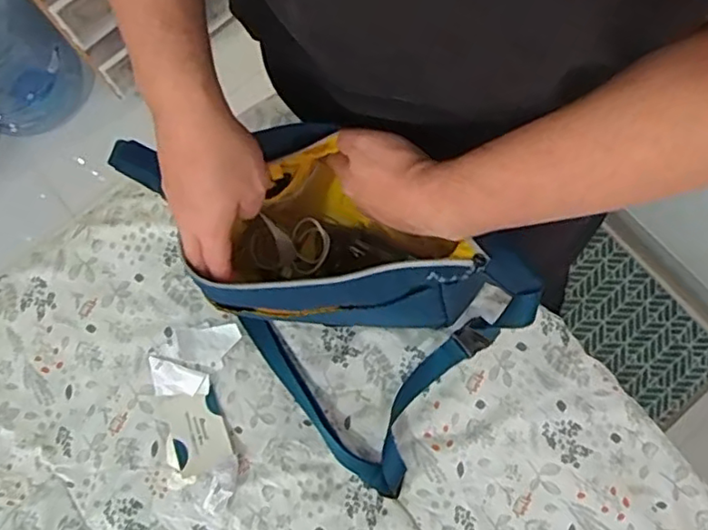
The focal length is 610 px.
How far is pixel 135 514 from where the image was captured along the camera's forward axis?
0.639 m

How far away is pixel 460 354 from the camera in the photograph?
0.645 metres

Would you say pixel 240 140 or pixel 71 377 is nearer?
pixel 240 140

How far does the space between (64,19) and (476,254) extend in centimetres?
98.8

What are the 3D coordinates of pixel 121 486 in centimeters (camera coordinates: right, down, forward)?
(-24.5, 23.4, 64.2)

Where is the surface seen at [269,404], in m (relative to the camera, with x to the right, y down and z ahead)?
(-0.092, 0.150, 0.658)

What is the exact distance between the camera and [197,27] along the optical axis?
1.305ft

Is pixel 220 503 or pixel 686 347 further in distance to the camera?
pixel 686 347

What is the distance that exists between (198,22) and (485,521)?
540mm

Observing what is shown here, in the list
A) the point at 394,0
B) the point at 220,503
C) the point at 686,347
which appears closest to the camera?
the point at 394,0

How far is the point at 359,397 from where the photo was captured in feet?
2.180

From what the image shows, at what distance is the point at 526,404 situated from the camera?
646mm

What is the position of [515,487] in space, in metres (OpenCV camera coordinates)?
(0.168, 0.233, 0.637)

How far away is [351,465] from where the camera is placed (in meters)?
0.647

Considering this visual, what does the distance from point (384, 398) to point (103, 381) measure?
0.310m

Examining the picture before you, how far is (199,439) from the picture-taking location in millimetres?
642

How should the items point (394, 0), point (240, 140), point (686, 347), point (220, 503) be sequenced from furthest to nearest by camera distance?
point (686, 347) → point (220, 503) → point (240, 140) → point (394, 0)

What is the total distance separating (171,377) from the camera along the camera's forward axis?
662 millimetres

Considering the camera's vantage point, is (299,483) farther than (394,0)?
Yes

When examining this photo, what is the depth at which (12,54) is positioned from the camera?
1186 mm

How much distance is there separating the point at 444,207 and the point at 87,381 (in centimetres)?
46.8

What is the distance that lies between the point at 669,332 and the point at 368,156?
1.017 m

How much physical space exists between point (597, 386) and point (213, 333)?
424mm
